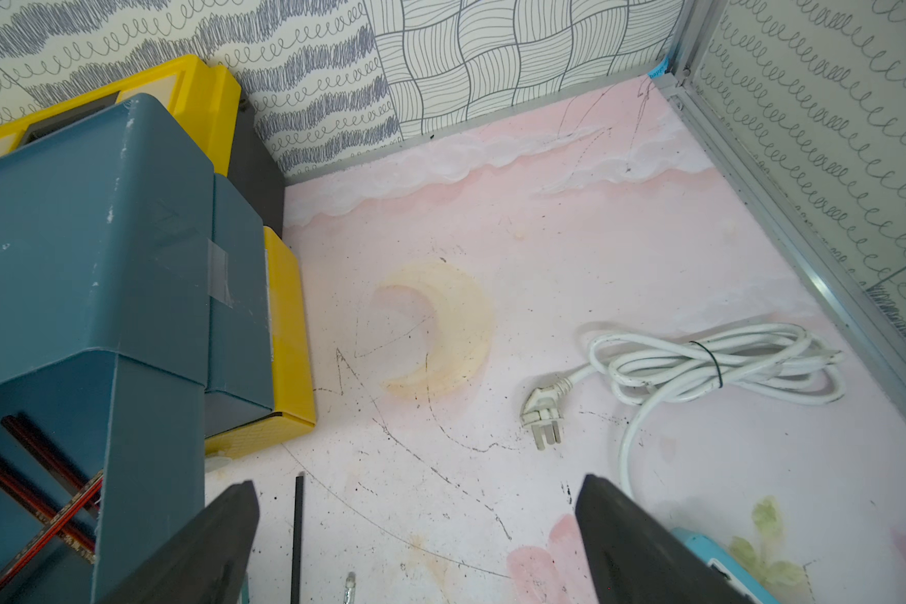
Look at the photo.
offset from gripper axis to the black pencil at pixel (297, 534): 4.2 in left / 9.0 in down
